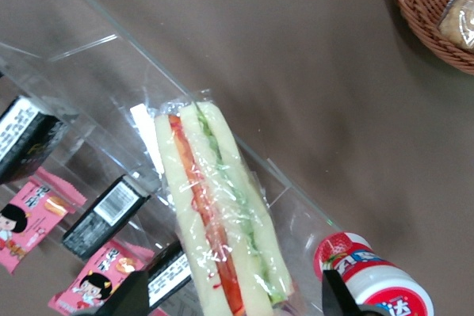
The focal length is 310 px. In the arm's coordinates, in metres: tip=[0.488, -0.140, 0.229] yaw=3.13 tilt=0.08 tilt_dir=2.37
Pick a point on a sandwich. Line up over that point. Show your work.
Sandwich: at (218, 232)
Spot straight below the gripper: (238, 273)
Error right in the picture ≈ -0.009 m
Error up in the picture ≈ 0.019 m
Picture right, in the arm's axes = (cos(yaw), sin(yaw)) = (cos(3.13), sin(3.13)) = (-1.000, 0.012)
Picture up, in the arm's axes = (-sin(yaw), cos(yaw)) = (-0.012, -1.000)
Move = error right * picture right + error up * picture up = -0.009 * (-1.000, 0.012) + 0.019 * (-0.012, -1.000) = (0.009, -0.019) m
Target = tip + move = (0.488, -0.140) + (0.009, -0.019) = (0.497, -0.159) m
Length of the move = sqrt(0.009^2 + (-0.019)^2) = 0.021 m
Lined up already (within 0.02 m)? 0.021 >= 0.02, so no
